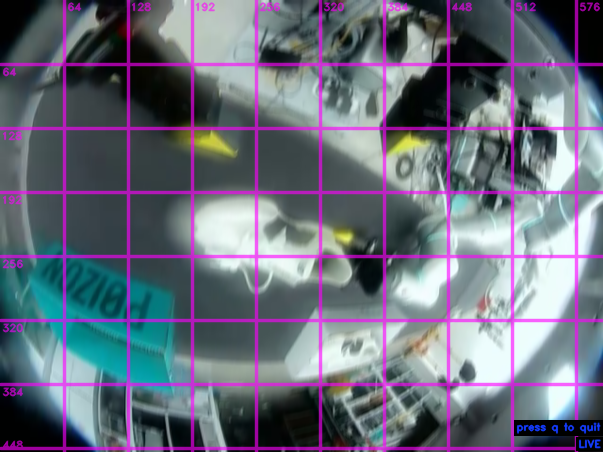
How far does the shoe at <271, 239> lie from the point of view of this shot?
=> 30 cm.
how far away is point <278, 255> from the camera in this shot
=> 30 cm.
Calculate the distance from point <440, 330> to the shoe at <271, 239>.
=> 493 cm.
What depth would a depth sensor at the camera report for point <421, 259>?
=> 46 cm.
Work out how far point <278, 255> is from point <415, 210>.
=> 42 cm.
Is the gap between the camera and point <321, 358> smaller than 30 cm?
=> Nope.
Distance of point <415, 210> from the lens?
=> 51 cm.
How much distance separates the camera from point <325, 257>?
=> 39 cm.
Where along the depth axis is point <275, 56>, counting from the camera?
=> 71 cm.
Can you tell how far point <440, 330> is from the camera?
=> 331 cm.
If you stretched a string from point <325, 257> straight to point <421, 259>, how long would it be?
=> 27 cm.
